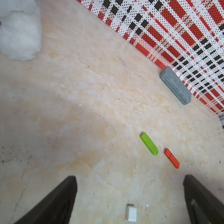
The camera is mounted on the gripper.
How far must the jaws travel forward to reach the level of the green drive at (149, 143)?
around 17.6 centimeters
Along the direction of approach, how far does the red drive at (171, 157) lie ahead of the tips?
around 18.4 centimeters
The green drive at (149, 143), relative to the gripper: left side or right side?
right
